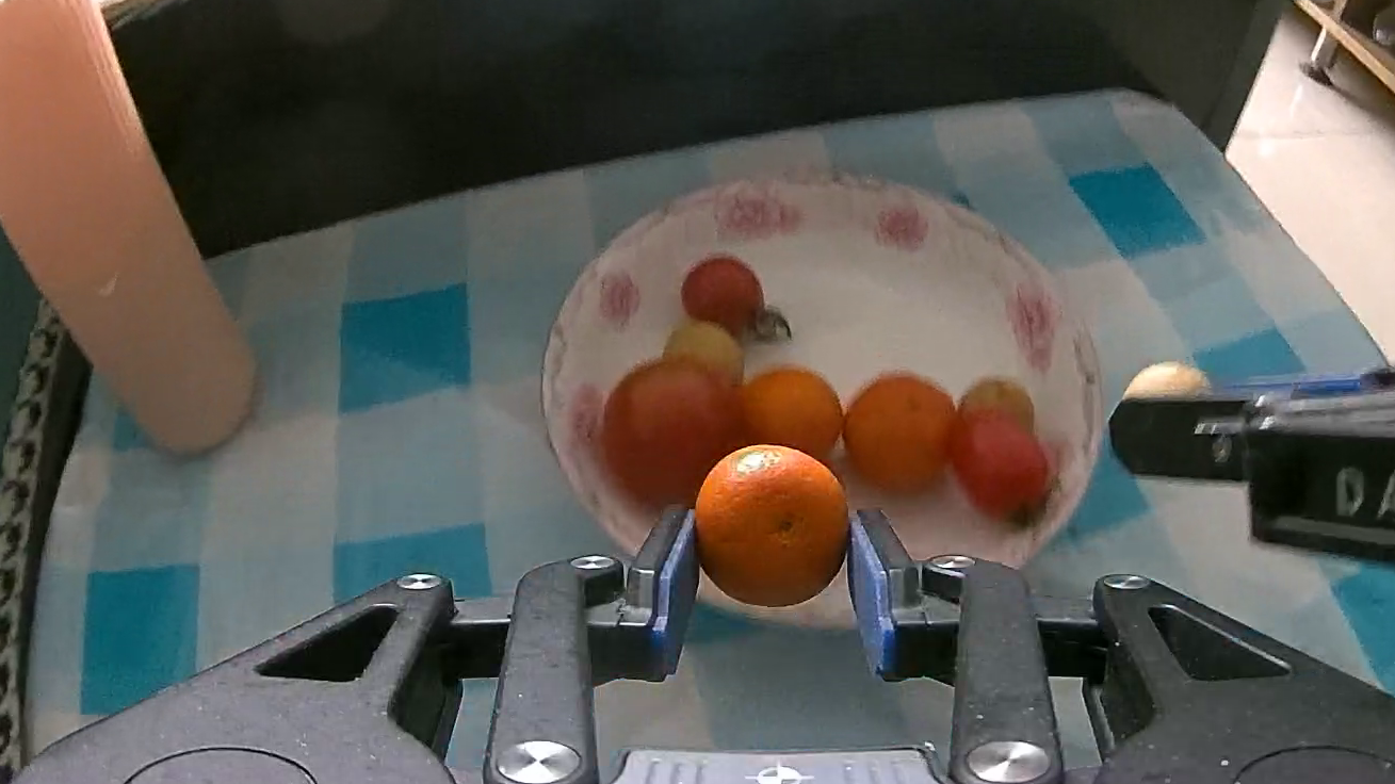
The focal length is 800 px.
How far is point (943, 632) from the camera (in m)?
0.099
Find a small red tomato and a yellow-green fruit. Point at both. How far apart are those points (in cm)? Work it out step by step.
Small red tomato: pixel (1002, 468), depth ~ 22.0 cm
Yellow-green fruit: pixel (712, 338), depth ~ 25.9 cm
Offset across the image ~ 9.3 cm
Depth offset = 25.9 - 22.0 = 3.9 cm
Total distance = sqrt(offset across the image**2 + depth offset**2) = sqrt(9.3**2 + 3.9**2) = 10.1 cm
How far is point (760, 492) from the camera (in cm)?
13.9
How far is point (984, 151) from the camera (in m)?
0.368
